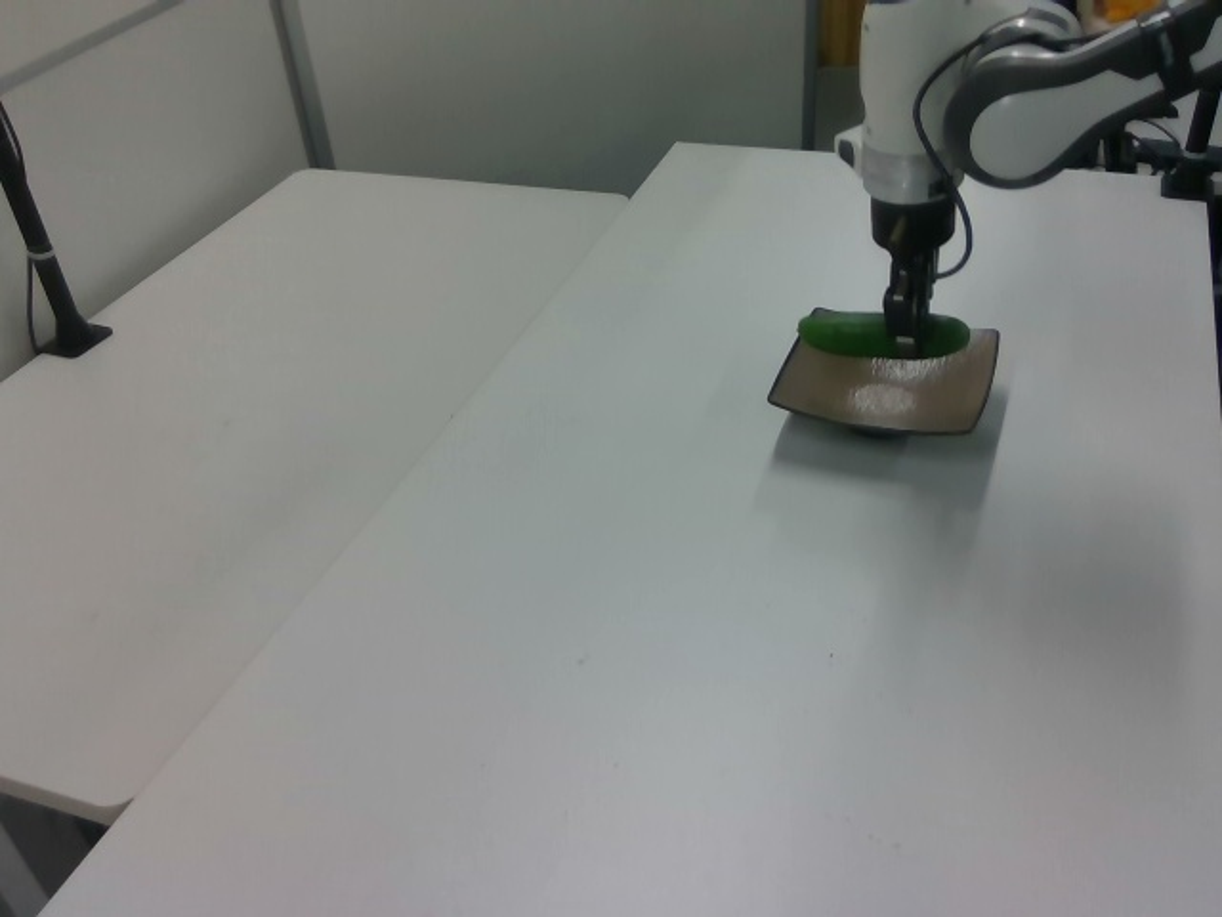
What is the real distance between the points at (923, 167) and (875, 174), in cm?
4.4
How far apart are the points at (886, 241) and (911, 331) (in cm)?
9.0
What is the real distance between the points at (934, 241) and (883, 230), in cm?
4.7
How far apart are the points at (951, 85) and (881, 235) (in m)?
0.15
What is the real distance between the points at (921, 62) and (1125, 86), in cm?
16.5
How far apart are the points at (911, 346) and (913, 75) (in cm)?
28.1
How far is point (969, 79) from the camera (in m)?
0.89
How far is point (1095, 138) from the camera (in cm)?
86.6
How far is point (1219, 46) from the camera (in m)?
0.81
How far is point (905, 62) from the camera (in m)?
0.94
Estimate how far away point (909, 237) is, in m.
1.05
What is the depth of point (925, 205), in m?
1.04
